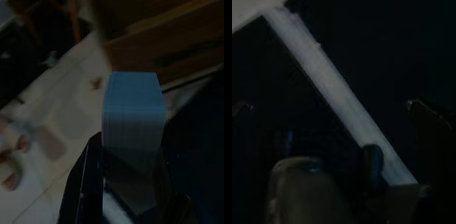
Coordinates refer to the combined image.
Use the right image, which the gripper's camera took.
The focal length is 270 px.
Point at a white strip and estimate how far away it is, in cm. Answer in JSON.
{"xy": [329, 82], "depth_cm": 66.9}
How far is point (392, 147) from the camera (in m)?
0.69
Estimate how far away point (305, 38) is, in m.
0.67
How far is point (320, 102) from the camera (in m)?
0.66
